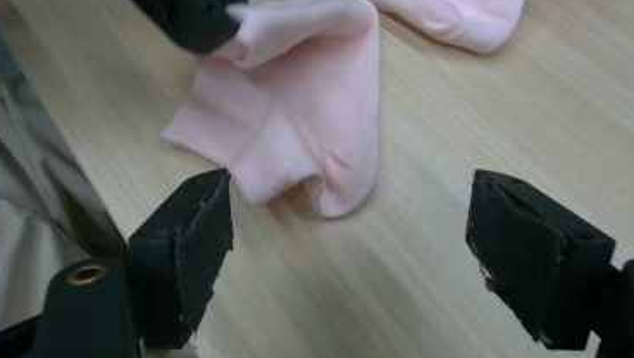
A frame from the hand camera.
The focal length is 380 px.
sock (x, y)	(305, 109)
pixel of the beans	No beans in view
